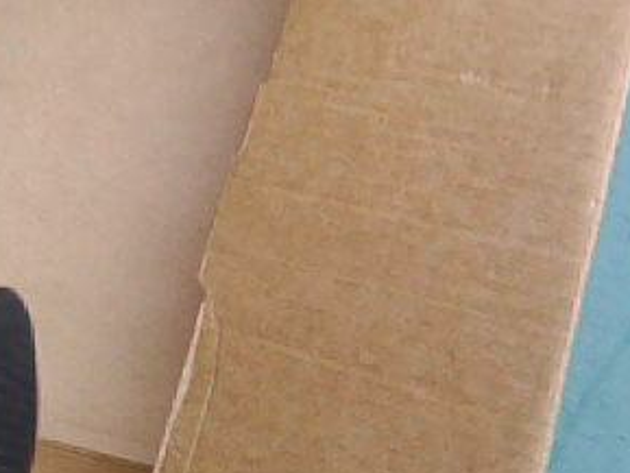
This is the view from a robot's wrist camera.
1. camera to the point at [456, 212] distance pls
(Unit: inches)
Somewhere near 9 in.
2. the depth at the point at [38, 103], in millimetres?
Roughly 355 mm from the viewpoint.
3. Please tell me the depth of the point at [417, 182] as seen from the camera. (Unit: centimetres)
The point at [417, 182] sits about 24 cm away.
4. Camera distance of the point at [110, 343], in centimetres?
Roughly 35 cm.
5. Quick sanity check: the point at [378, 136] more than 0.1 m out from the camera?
Yes
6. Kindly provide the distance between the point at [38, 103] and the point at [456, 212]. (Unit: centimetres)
I get 18 cm.
